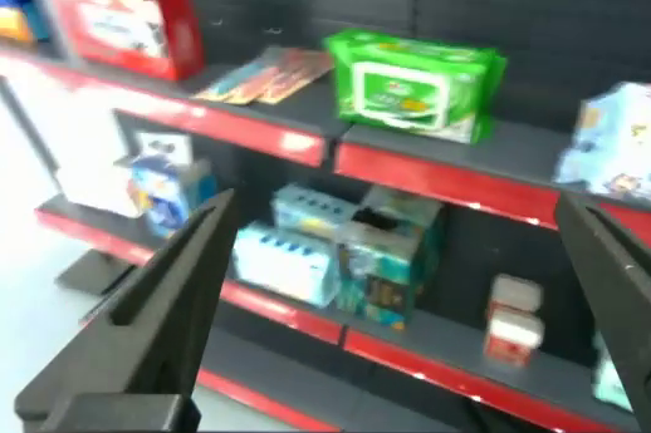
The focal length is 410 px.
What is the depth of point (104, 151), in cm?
106.1
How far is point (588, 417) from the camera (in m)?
0.638
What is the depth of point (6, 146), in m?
1.509
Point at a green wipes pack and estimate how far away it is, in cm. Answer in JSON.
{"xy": [414, 82], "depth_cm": 46.9}
